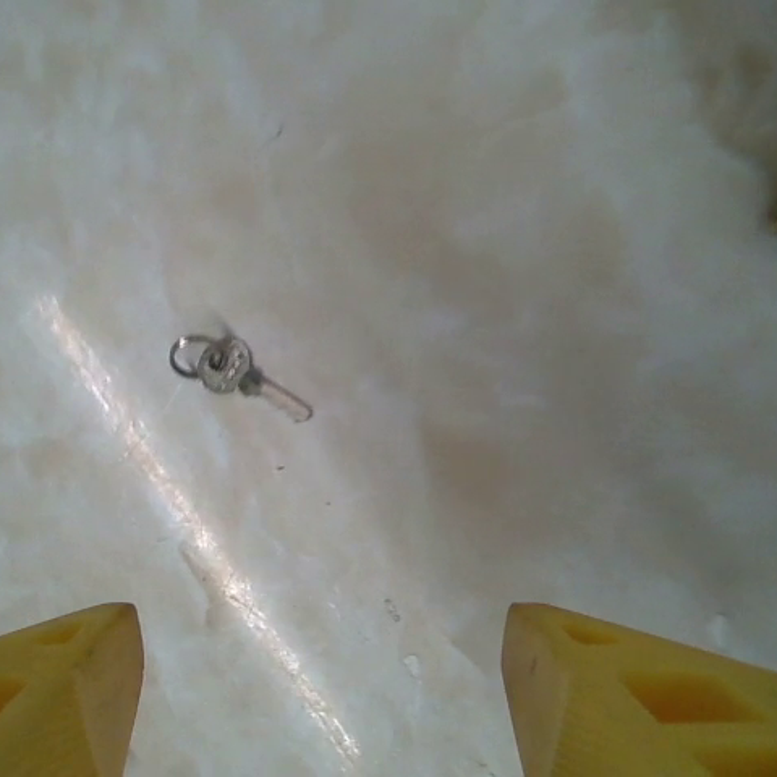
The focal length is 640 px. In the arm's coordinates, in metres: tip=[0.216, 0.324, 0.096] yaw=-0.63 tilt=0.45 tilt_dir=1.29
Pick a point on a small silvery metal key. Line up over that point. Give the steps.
Small silvery metal key: at (238, 371)
Where the gripper would land: (375, 506)
Gap right in the picture ≈ -0.038 m
Gap up in the picture ≈ 0.038 m
Picture right, in the arm's axes = (cos(yaw), sin(yaw)) = (cos(-0.63), sin(-0.63)) = (0.808, -0.589)
Picture up, in the arm's axes = (-sin(yaw), cos(yaw)) = (0.589, 0.808)
Move = gap right × picture right + gap up × picture up = -0.038 × (0.808, -0.589) + 0.038 × (0.589, 0.808) = (-0.008, 0.053) m
New position = tip + move = (0.216, 0.324) + (-0.008, 0.053) = (0.208, 0.377) m
Length of the move = √((-0.008)² + 0.053²) = 0.054 m
Lined up before moving (within 0.02 m)? 0.054 ≥ 0.02, so no
